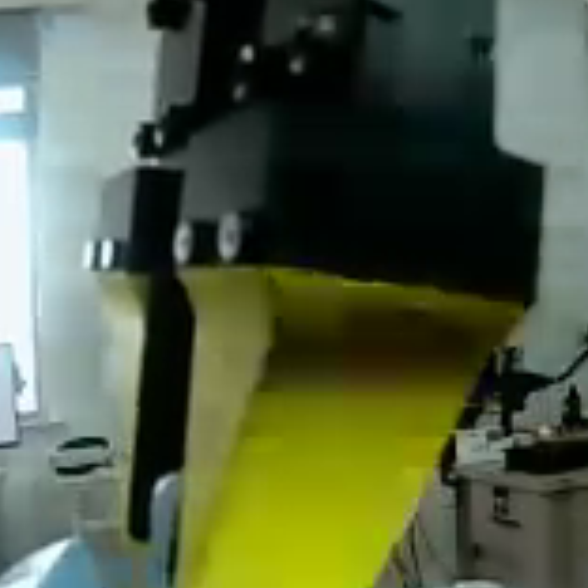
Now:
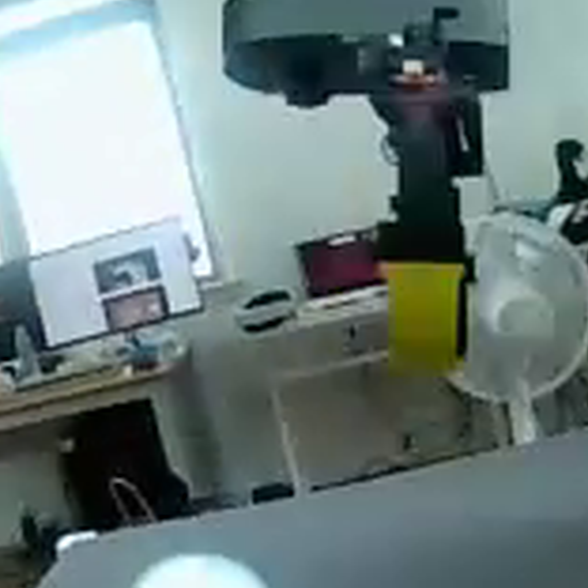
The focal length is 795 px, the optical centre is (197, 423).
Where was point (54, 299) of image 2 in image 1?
out of view
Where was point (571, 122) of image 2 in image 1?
hidden
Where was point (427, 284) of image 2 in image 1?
moved
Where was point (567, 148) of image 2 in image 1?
hidden
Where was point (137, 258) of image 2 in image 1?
out of view
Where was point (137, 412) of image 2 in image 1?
out of view
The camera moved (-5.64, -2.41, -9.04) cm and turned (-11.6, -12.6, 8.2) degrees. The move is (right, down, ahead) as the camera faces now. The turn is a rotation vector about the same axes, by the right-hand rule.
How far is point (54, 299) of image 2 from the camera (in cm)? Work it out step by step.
Same point in image 1: out of view, so can't triangulate
Estimated depth: about 263.3 cm
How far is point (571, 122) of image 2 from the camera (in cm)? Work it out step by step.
Same point in image 1: hidden, so can't triangulate
Estimated depth: about 253.3 cm
